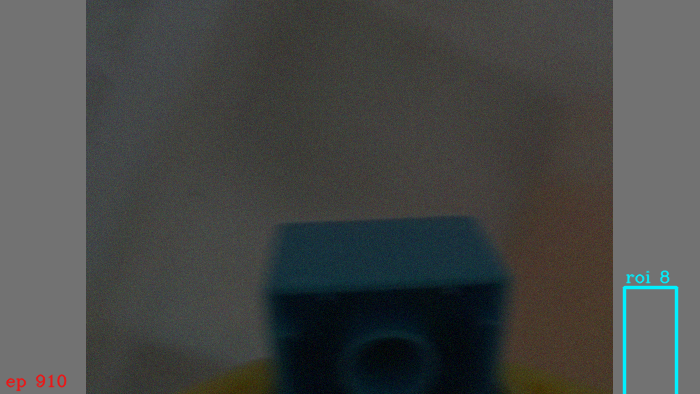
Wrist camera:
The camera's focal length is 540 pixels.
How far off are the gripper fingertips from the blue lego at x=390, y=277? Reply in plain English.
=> 33 mm in a straight line.
